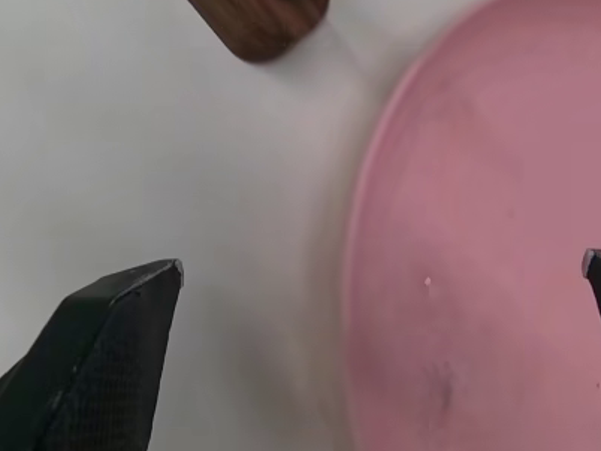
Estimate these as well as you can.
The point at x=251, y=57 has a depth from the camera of 16 centimetres.
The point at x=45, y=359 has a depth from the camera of 7 centimetres.
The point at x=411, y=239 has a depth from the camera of 17 centimetres.
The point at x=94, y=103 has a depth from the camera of 14 centimetres.
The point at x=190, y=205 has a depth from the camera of 15 centimetres.
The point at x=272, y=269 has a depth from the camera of 16 centimetres.
